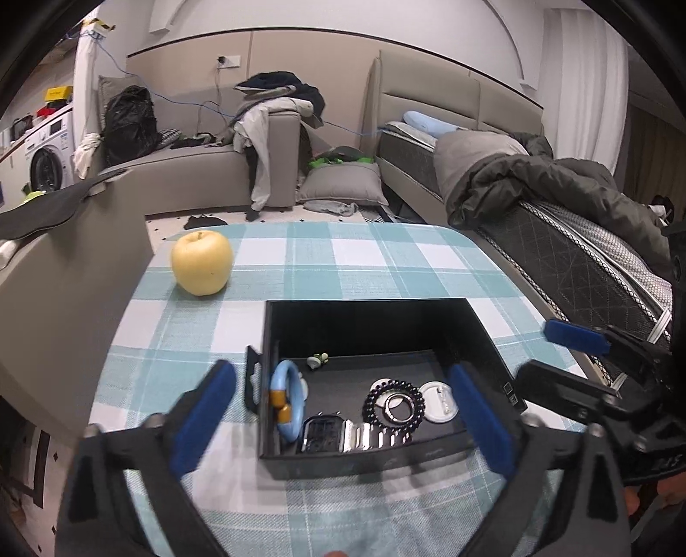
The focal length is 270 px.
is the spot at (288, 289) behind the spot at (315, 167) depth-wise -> Nope.
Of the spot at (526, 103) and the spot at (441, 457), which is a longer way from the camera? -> The spot at (526, 103).
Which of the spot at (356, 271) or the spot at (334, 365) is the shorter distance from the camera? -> The spot at (334, 365).
